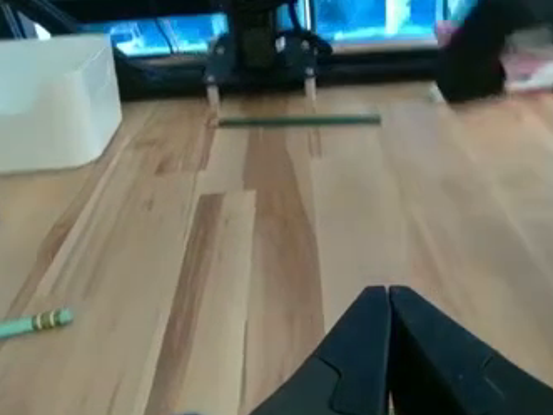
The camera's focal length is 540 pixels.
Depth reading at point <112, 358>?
0.295 meters
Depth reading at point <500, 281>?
0.311 meters
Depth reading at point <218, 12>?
0.592 meters
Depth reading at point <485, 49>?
0.234 meters
